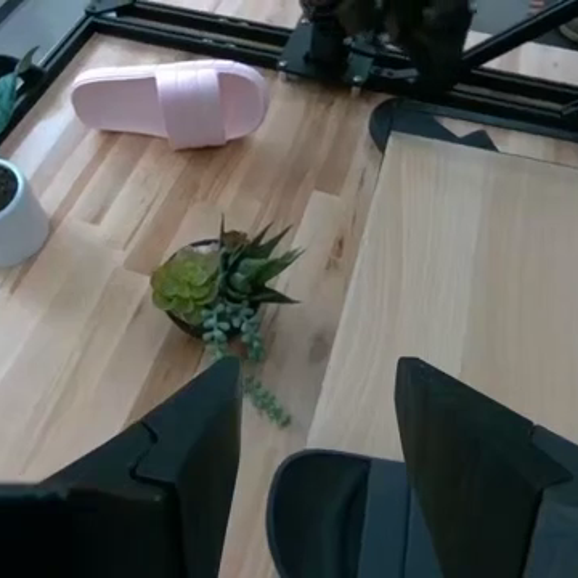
<question>Teleop here, how wide is the pink slide located at (193, 103) so I can set the jaws? Roughly is fine.</question>
<answer>93 mm</answer>
<question>Which would the camera see as farther away: the small trailing plant located at (211, 291) or the pink slide located at (193, 103)?</question>
<answer>the pink slide</answer>
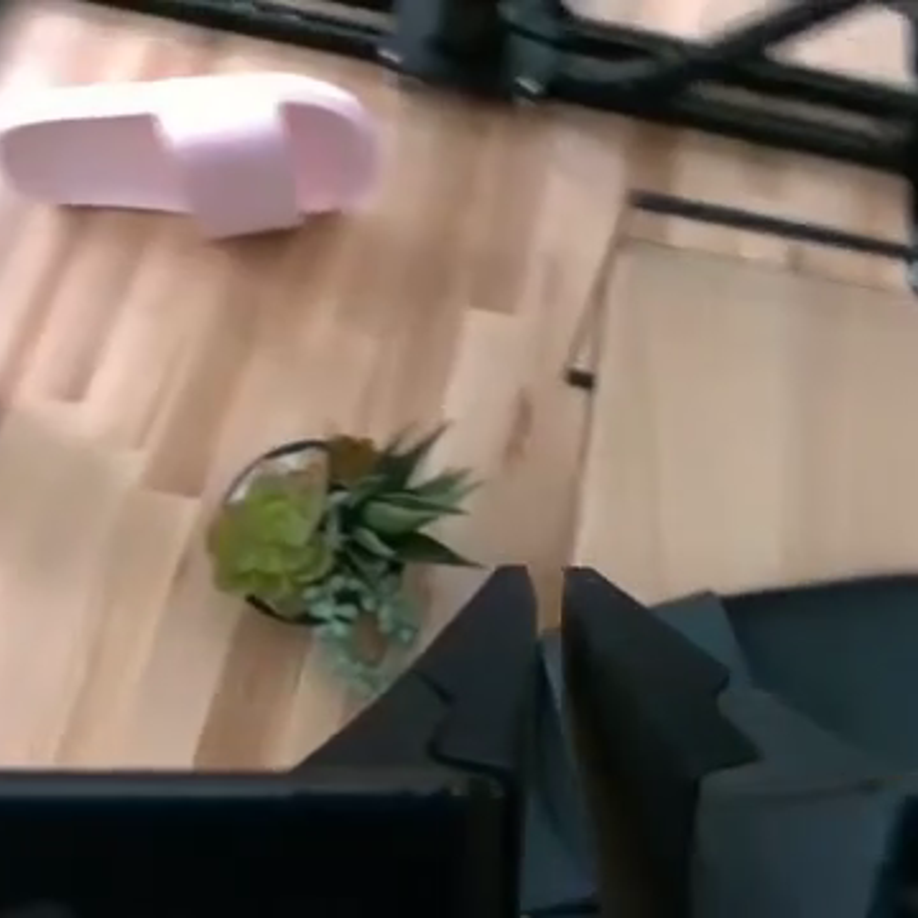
<question>Which would the camera see as farther away: the pink slide located at (238, 149) or the small trailing plant located at (317, 534)?</question>
<answer>the pink slide</answer>
